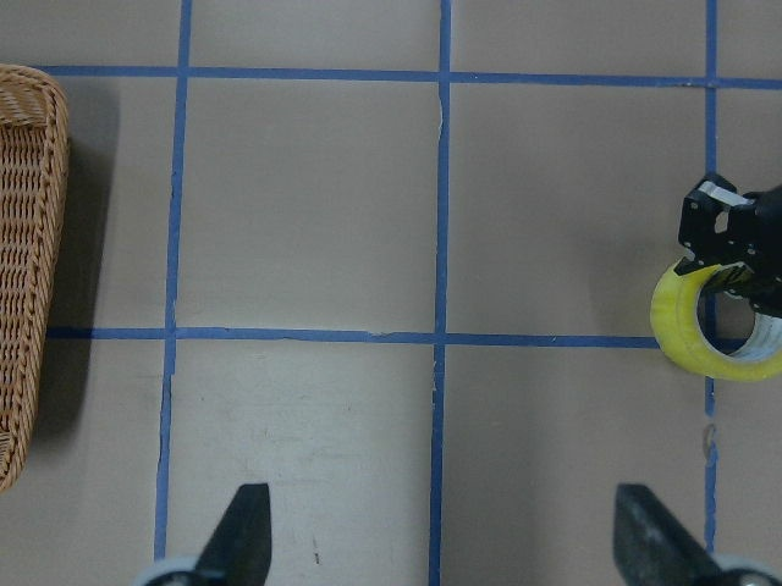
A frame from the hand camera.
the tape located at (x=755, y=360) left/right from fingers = 10.9 inches to the right
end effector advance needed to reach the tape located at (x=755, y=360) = 11.6 inches
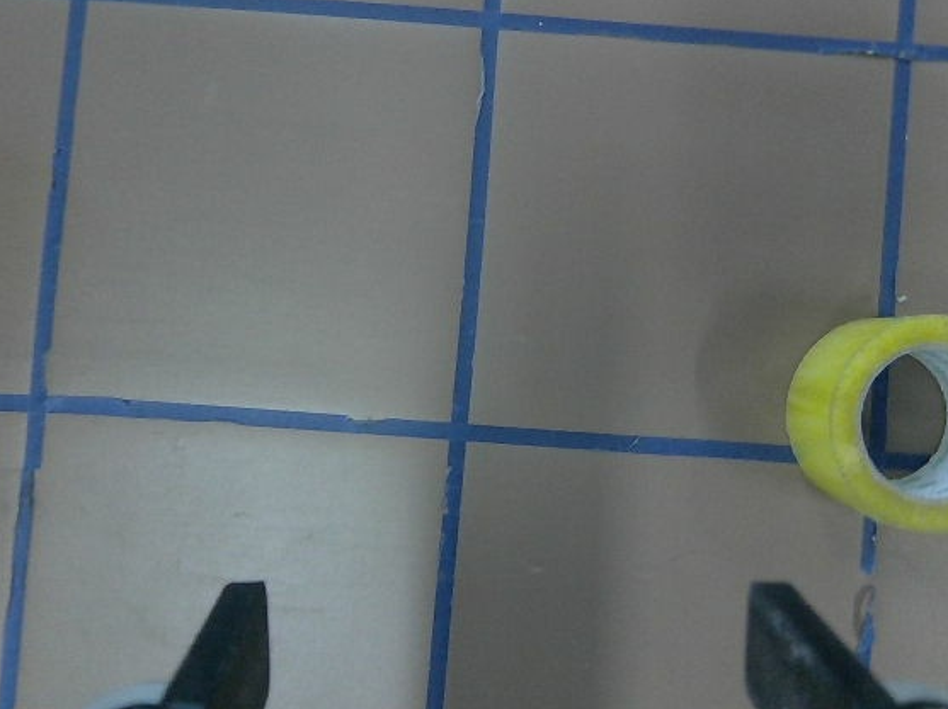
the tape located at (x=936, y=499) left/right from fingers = 9.6 inches to the right
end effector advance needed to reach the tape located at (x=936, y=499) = 9.7 inches
